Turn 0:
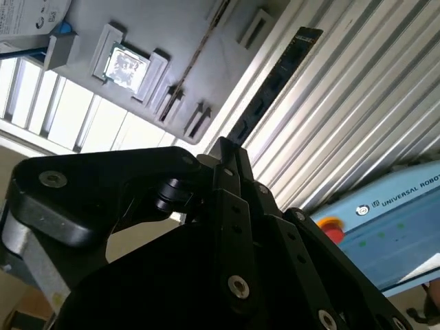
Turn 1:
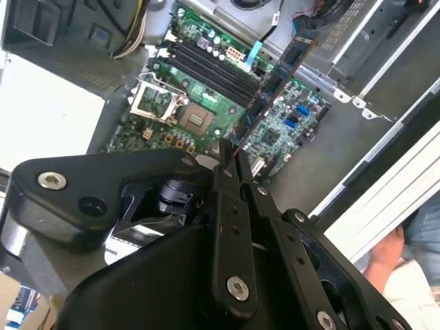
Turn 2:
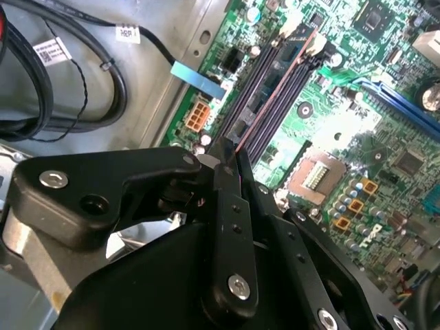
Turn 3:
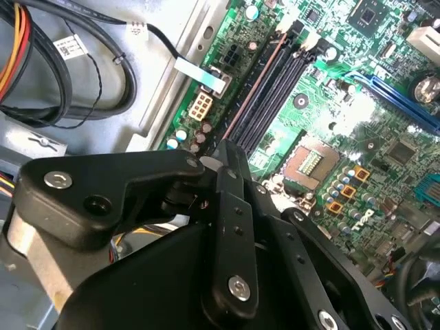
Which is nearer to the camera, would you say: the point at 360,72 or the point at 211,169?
Closer: the point at 211,169
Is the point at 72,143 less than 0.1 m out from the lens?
nope
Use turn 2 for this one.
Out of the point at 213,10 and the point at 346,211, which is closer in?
The point at 213,10 is in front.
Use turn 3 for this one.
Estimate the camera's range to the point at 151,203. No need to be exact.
Looks like 0.10 m.
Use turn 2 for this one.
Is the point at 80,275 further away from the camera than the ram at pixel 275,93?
nope
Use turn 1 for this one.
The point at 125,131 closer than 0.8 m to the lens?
yep
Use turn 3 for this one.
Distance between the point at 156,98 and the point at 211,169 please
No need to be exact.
It comes to 0.11 m.
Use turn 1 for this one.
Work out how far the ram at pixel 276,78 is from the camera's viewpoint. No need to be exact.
0.14 m from the camera.
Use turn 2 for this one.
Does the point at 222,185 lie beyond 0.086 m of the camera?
yep
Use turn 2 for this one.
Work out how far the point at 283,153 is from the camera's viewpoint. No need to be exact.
I'd estimate 0.20 m.
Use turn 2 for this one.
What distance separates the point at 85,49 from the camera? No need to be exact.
0.18 m, roughly.
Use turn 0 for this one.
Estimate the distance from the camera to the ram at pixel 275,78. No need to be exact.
0.15 m.
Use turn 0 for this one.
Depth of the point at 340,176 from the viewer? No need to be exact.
That's 0.36 m.
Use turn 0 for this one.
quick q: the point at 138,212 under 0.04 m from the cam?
nope
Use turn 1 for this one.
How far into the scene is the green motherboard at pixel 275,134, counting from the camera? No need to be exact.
Estimated at 0.41 m.
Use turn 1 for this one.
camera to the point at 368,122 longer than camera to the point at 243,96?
nope
